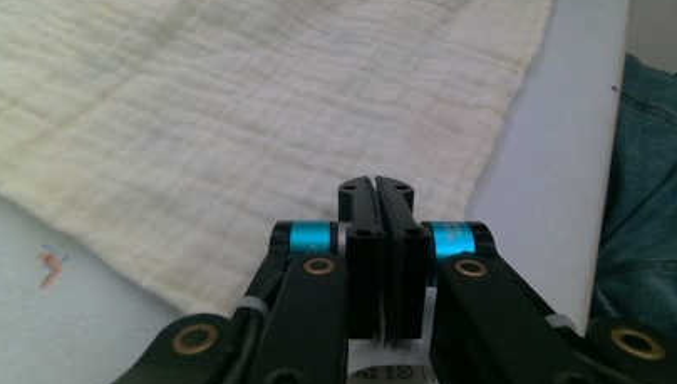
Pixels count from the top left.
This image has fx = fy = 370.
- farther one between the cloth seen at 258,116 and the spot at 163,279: The cloth seen at 258,116
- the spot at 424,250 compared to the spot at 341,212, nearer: The spot at 424,250
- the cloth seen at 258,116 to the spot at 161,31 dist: 6.7 centimetres
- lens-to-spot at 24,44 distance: 15.0 centimetres
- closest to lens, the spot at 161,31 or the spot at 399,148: The spot at 399,148
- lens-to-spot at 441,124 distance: 14.4 centimetres
